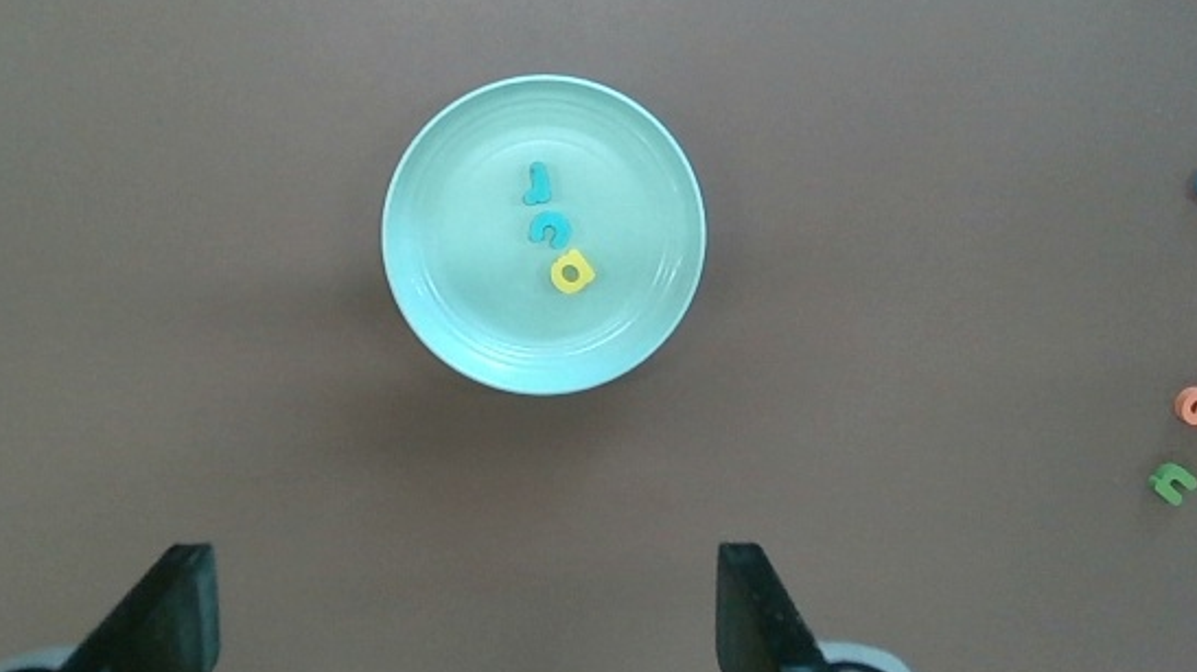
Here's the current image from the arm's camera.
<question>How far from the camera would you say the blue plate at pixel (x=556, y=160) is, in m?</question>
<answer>0.532 m</answer>
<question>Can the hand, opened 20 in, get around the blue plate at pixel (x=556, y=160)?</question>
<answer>Yep</answer>
